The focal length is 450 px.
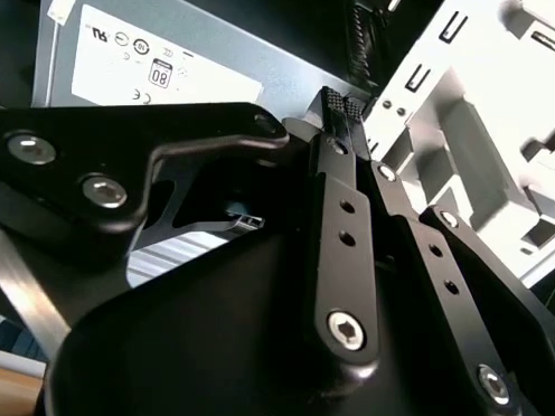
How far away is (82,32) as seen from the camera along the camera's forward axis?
19.1 centimetres

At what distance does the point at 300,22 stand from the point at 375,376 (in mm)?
195

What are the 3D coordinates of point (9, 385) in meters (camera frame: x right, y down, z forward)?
(-0.579, 0.384, 0.968)

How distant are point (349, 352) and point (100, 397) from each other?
0.035m

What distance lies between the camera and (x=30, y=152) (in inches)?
3.04

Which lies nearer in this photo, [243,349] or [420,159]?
[243,349]

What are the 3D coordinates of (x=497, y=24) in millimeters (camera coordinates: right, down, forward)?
(158, -133, 313)

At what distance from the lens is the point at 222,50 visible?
19.0cm

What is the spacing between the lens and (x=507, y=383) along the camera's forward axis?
0.244 feet

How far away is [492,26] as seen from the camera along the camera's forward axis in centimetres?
31.5

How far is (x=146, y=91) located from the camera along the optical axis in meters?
0.205

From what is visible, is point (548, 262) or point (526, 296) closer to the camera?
point (526, 296)

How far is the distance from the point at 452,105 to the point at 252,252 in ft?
1.043

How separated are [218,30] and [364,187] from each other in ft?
0.325

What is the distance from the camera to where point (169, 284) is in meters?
0.074

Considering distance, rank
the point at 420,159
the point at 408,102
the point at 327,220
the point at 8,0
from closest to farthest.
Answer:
the point at 327,220 → the point at 408,102 → the point at 8,0 → the point at 420,159

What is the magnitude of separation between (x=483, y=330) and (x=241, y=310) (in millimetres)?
48

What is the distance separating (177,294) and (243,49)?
0.465 ft

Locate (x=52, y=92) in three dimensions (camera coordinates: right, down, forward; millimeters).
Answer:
(-103, -53, 209)

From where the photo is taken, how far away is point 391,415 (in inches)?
2.72

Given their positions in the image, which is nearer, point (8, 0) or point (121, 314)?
point (121, 314)

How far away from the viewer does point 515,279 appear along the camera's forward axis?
0.112 m

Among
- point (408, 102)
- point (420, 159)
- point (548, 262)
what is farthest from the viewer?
point (548, 262)
